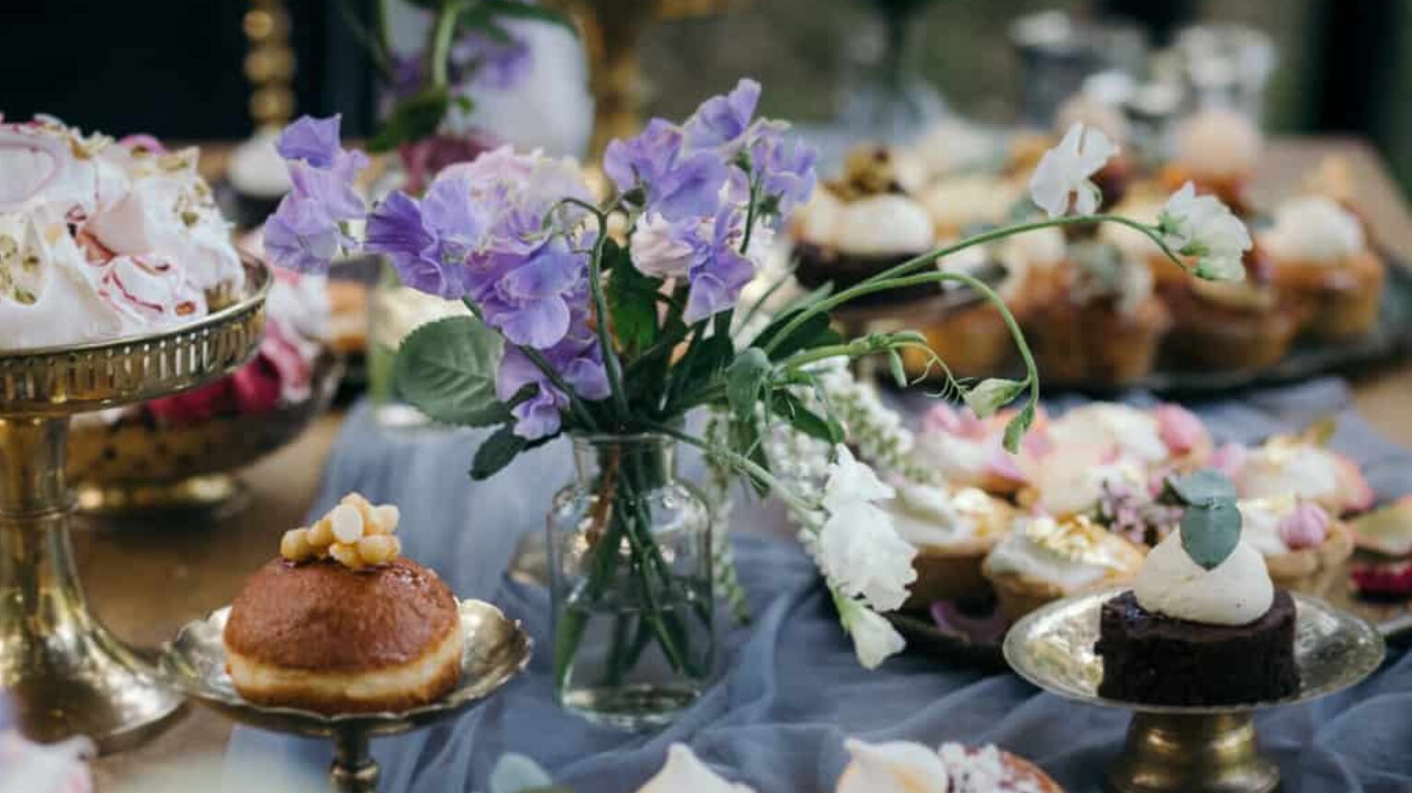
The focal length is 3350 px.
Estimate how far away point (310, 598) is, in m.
1.22
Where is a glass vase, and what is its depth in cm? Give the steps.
Pixel: (632, 585)
Opposite edges: (626, 436), (635, 730)
Size in pixels = sqrt((635 - 626)^2 + (730 - 436)^2) = 294 px
Actual size: about 12.0 cm
Depth = focal length * actual size / size in pixels = 3350 * 12.0 / 294 = 136.7 cm
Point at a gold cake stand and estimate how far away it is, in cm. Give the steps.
Pixel: (1189, 733)
Opposite edges: (1007, 660), (1361, 680)
Size in pixels = sqrt((1361 - 1007)^2 + (680 - 660)^2) = 355 px
Actual size: about 13.8 cm
Depth = focal length * actual size / size in pixels = 3350 * 13.8 / 355 = 130.2 cm
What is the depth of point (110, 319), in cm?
130.9
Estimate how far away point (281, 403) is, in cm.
162.6
